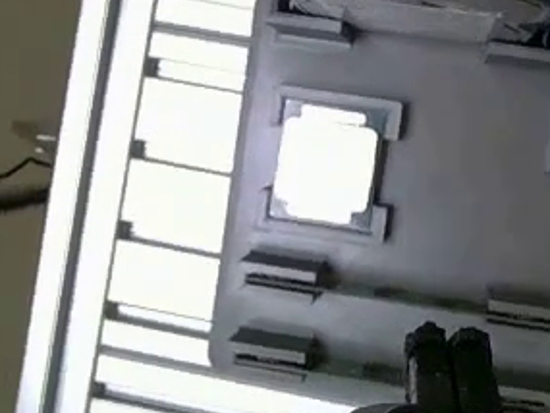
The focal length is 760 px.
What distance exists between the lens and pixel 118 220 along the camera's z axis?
0.381 metres

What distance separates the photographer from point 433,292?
339 millimetres

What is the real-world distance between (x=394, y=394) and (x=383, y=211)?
82mm

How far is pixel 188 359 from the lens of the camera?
0.380 m

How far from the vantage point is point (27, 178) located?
0.679 metres

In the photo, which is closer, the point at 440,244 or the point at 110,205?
the point at 440,244

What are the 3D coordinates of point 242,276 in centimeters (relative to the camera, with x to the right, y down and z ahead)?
(-1.3, 3.0, 33.4)

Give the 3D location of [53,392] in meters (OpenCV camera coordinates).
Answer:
(-0.106, 0.090, 0.398)

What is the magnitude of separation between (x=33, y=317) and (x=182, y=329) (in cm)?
7.3

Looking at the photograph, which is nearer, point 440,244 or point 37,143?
point 440,244

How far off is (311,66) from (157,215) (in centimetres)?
10.4

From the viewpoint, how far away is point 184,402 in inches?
15.14

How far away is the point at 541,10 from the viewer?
0.205m

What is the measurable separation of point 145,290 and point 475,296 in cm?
15.7

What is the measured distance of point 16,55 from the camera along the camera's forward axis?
1.310m

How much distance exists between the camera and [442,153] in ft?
1.087

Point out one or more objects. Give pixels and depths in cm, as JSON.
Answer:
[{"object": "tray", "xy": [487, 161], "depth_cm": 32.7}, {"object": "ram", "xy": [410, 298], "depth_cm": 33.6}]

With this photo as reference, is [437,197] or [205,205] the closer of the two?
[437,197]
